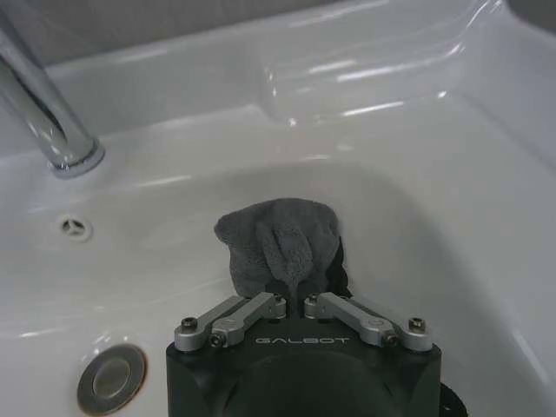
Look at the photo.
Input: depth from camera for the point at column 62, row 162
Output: 29.4 cm
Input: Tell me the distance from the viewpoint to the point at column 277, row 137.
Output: 29.4 cm
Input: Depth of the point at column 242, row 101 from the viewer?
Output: 32.5 cm
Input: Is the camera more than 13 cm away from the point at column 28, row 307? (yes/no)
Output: Yes
